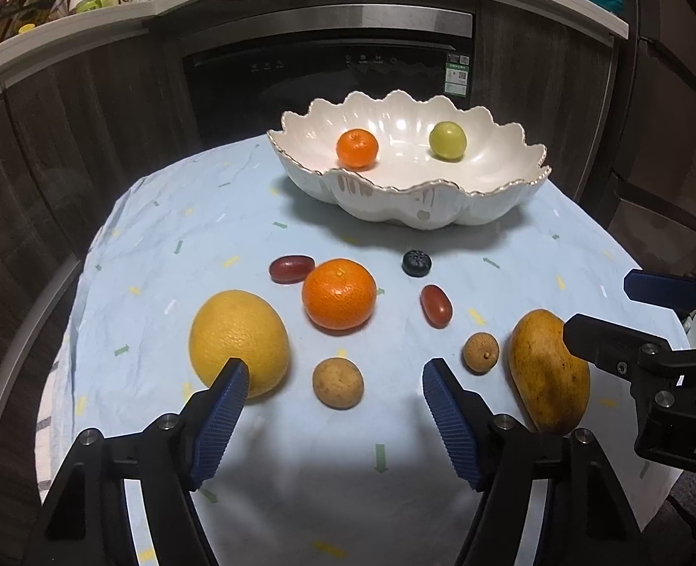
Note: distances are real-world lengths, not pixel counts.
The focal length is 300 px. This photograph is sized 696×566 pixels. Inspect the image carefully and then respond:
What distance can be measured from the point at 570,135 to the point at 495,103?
0.634ft

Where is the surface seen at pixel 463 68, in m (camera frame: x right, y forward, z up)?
(0.217, 0.417, 0.395)

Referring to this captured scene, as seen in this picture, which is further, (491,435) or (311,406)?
(311,406)

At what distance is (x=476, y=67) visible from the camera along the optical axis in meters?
0.410

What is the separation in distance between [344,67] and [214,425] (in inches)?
23.14

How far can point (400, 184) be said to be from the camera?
29.6 centimetres

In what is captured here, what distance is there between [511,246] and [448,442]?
8.16 inches

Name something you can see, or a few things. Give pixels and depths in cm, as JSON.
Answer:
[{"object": "green fruit", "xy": [447, 141], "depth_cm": 31.3}, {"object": "white scalloped bowl", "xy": [437, 207], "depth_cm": 19.2}, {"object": "mango", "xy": [547, 370], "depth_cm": 12.7}, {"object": "blueberry", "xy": [416, 263], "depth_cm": 21.4}, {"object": "small brown round fruit", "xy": [338, 383], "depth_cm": 14.2}, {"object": "big yellow citrus", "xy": [239, 338], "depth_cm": 12.9}]

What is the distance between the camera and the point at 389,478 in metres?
0.123

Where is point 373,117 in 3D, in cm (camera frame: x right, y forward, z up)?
(3.6, 36.2, 22.5)

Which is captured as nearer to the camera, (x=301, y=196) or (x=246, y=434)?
(x=246, y=434)

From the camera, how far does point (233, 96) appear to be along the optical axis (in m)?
0.513

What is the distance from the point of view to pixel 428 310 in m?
0.185

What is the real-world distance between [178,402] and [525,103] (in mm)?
686

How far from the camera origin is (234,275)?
0.221 m

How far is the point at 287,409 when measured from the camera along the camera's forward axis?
0.492 feet

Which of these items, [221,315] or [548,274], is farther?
[548,274]

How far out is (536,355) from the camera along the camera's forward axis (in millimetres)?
134
